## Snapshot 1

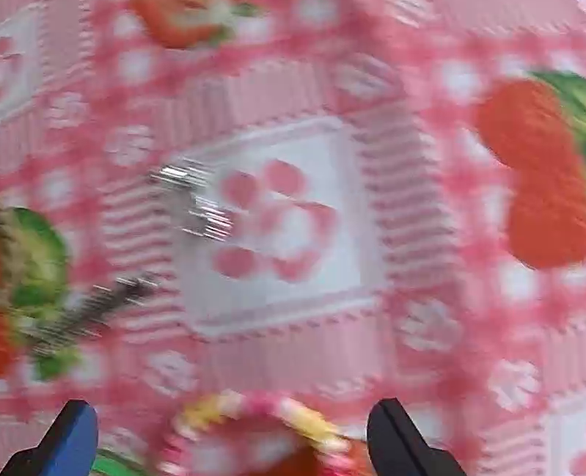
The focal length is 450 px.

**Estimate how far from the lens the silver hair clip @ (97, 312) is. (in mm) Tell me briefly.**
164 mm, roughly.

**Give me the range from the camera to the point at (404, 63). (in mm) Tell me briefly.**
162 mm or so.

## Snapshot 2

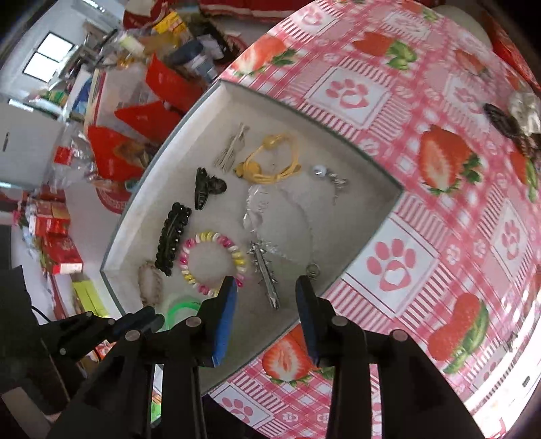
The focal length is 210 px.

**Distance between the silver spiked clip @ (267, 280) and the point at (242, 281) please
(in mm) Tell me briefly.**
Somewhere around 24 mm.

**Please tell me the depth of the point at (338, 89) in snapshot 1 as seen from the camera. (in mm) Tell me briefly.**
It's roughly 164 mm from the lens.

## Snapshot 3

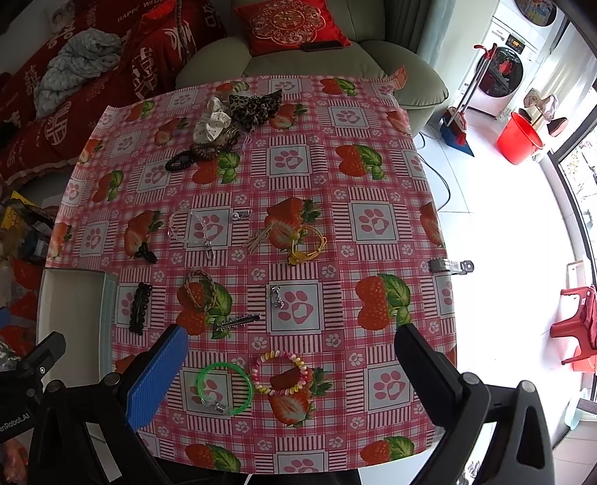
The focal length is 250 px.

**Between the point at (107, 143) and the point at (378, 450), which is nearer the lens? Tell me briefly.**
The point at (378, 450) is closer.

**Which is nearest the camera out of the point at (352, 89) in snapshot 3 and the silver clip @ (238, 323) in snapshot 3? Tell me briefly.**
The closer one is the silver clip @ (238, 323) in snapshot 3.

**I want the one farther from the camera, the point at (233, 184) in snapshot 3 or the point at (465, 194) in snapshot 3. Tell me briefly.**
The point at (465, 194) in snapshot 3 is the more distant one.

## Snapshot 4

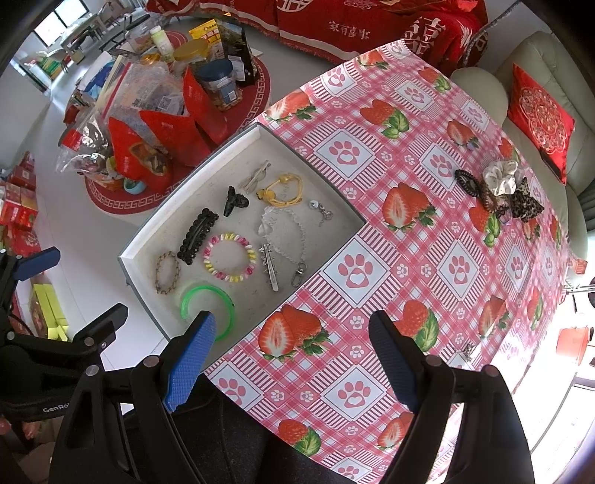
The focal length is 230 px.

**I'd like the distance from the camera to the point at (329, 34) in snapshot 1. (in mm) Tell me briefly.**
About 167 mm from the camera.

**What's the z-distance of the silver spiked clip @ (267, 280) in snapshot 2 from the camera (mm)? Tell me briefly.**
Around 173 mm.

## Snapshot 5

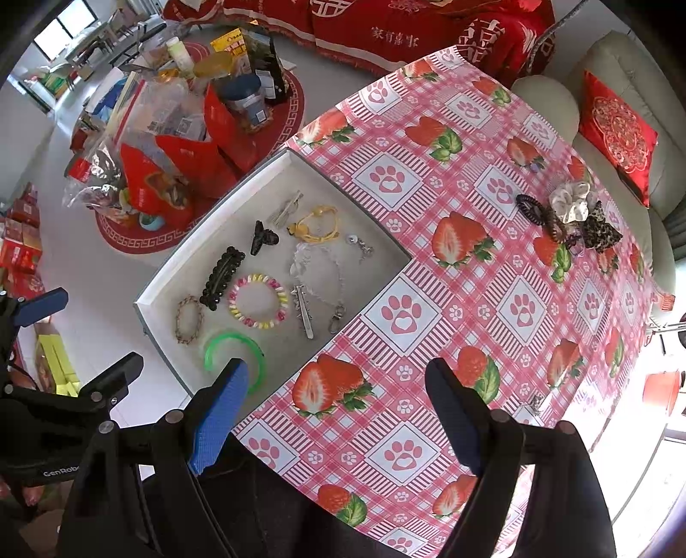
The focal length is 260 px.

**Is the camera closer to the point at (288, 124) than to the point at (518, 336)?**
nope

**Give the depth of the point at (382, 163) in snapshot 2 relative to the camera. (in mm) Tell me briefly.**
Close to 158 mm.

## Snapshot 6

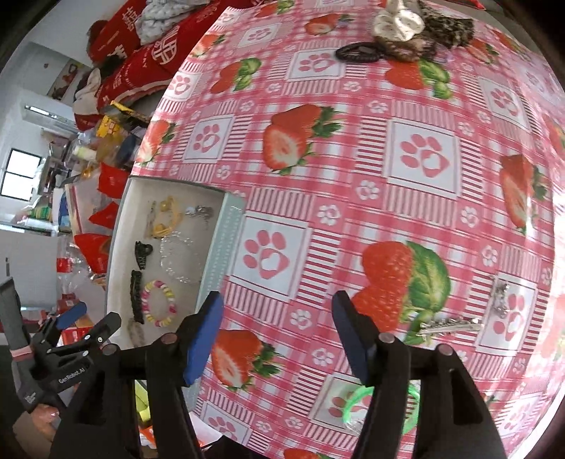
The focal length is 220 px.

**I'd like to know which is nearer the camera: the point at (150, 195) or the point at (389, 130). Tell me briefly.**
I'd say the point at (389, 130).

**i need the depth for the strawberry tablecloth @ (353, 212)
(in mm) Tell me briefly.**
172 mm.

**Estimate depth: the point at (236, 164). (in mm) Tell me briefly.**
Somewhere near 226 mm.

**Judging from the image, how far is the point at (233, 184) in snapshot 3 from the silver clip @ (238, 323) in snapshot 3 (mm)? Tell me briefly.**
Around 219 mm.

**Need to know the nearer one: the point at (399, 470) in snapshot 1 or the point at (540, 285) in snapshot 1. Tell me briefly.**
It looks like the point at (399, 470) in snapshot 1 is nearer.

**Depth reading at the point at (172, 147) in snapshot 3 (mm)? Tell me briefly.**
About 416 mm.

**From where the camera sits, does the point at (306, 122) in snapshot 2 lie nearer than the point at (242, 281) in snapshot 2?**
yep

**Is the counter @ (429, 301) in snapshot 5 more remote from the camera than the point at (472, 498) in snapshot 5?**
yep

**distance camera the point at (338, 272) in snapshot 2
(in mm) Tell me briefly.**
Close to 137 mm.

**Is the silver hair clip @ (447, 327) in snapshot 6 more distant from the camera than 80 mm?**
yep

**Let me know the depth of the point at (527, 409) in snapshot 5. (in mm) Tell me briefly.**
Approximately 265 mm.

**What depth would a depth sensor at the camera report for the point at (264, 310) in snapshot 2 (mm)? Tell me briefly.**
Somewhere near 175 mm.

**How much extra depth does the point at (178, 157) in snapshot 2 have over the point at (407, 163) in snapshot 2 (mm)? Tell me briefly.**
63 mm more distance.

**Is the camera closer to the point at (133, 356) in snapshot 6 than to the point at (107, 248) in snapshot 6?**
yep

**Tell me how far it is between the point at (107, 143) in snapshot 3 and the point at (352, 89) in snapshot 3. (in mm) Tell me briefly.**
Just about 610 mm.

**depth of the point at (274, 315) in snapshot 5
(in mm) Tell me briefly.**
Depth: 290 mm.

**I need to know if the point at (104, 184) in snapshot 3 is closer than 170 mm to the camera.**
nope

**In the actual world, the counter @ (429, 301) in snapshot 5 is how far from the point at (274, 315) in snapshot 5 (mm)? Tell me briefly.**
I get 179 mm.

